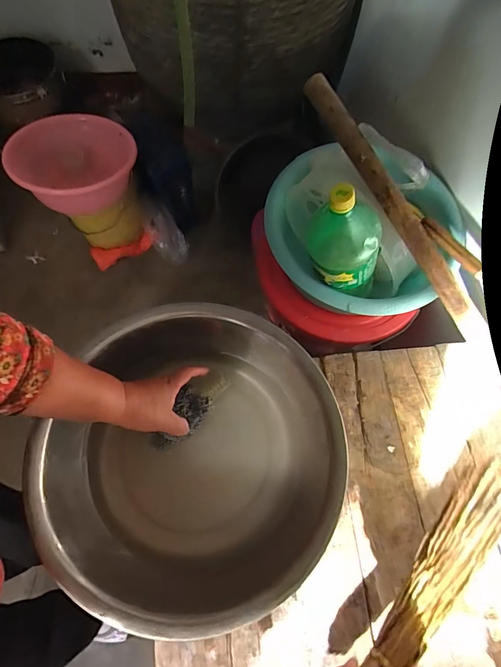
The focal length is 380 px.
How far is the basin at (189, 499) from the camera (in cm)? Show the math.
Endpoints: (185, 303), (185, 640)
Real size ≈ 45.6 cm
Apparent size = 640 − 303 = 337 px
Distance from the camera = focal length × real size / apparent size = 380 × 45.6 / 337 = 51.4 cm
